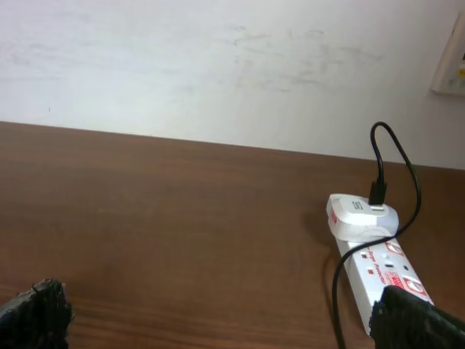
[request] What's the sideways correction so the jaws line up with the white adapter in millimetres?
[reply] About 145 millimetres to the right, I think.
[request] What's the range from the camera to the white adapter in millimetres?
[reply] Somewhere near 346 millimetres.
